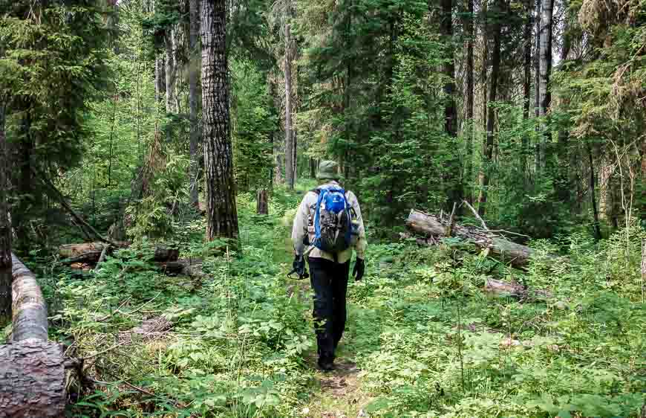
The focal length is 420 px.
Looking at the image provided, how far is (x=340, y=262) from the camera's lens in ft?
16.1

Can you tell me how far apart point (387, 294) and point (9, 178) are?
24.8 ft

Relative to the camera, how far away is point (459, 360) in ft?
12.2

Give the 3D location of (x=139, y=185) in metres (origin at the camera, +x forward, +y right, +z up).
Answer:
(8.63, -3.74, 0.48)

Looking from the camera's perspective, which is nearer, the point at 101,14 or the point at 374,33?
the point at 101,14

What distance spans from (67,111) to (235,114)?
28.8ft

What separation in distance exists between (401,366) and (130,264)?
4081mm

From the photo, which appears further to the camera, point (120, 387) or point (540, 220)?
point (540, 220)

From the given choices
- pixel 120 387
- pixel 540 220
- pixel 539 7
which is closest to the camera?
pixel 120 387

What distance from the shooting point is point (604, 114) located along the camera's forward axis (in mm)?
8969

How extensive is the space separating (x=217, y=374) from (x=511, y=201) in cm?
1108

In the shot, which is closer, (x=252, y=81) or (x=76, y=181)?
(x=76, y=181)

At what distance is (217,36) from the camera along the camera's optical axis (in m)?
7.43

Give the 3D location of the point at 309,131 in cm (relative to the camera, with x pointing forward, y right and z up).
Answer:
(2100, -68, 385)

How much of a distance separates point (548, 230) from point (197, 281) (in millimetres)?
9505

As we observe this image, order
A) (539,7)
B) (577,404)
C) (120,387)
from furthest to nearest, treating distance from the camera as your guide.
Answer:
1. (539,7)
2. (120,387)
3. (577,404)

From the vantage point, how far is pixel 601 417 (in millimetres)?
2518

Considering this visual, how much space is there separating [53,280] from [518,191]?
11.6 m

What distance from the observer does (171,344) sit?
3.88 m

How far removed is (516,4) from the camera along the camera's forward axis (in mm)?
13945

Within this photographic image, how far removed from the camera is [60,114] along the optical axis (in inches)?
348

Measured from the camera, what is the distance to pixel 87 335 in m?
3.58

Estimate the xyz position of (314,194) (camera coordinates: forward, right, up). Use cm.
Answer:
(495, -10, 17)
